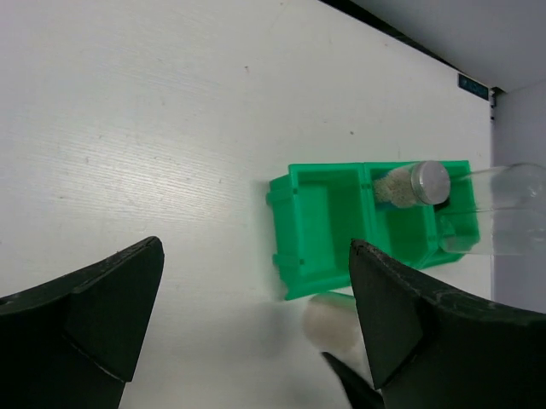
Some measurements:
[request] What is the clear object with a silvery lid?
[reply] It is a small jar or shaker with pale, grainy contents.
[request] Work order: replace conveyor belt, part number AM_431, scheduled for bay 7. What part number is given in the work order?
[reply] The part number is AM_431.
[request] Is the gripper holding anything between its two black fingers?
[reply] No, nothing is held between the fingers.
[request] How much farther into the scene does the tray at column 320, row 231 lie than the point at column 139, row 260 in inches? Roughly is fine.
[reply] 16 inches farther.
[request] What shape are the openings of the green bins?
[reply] They are roughly rectangular.
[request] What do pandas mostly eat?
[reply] Bamboo
